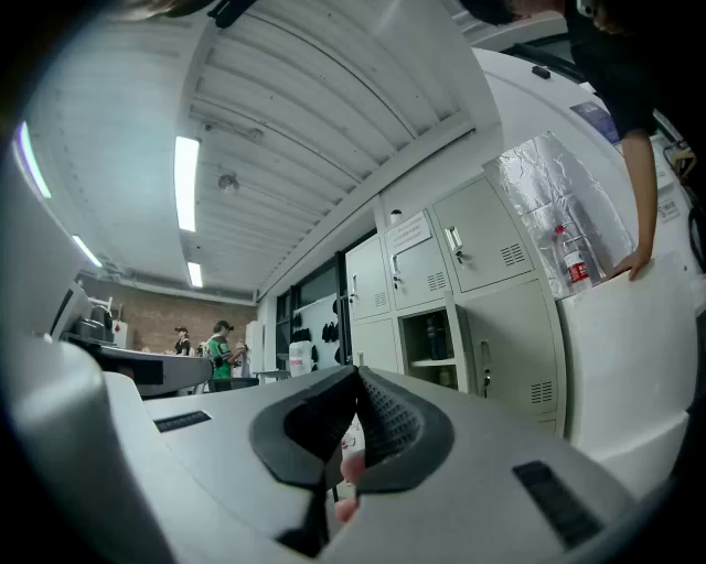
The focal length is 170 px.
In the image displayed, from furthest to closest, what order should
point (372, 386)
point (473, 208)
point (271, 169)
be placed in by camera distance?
point (271, 169)
point (473, 208)
point (372, 386)

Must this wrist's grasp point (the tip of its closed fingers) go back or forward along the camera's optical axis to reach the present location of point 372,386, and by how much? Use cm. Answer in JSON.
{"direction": "back", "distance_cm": 2.4}

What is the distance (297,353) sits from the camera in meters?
1.99

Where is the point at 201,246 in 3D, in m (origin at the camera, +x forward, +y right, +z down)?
(2.388, -2.829, -0.685)

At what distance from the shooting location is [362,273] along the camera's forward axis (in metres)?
0.98

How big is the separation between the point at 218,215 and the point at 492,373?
10.042 feet

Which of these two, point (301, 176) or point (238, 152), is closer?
point (238, 152)

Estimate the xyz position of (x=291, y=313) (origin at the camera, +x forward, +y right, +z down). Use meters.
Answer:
(3.557, -1.421, 0.669)

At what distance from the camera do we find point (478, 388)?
0.44 m

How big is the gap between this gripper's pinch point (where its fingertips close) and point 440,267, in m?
0.65

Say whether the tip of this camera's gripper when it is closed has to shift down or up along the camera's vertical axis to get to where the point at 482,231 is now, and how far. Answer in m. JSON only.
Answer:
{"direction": "up", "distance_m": 0.247}

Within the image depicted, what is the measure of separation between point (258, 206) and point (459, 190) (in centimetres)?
224.3

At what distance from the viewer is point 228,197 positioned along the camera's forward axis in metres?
1.66

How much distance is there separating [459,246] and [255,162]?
6.403 ft

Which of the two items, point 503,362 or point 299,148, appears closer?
point 503,362

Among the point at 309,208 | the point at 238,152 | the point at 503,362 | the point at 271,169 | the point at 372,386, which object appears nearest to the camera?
the point at 372,386

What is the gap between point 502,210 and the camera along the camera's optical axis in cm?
47.1

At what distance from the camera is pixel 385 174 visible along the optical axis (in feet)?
5.08

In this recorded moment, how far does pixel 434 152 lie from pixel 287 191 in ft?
5.36

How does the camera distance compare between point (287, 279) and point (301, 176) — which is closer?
point (301, 176)

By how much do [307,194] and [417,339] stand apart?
1966 millimetres

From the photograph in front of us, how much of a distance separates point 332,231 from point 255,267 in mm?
2232

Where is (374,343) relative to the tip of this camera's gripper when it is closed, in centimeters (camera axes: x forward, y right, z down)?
(71.2, 10.3, 25.1)

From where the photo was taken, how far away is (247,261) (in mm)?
3116

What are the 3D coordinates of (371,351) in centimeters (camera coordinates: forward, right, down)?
(82.5, 8.0, 35.4)

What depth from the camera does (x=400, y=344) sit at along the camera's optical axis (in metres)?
0.71

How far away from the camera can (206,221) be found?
6.314 ft
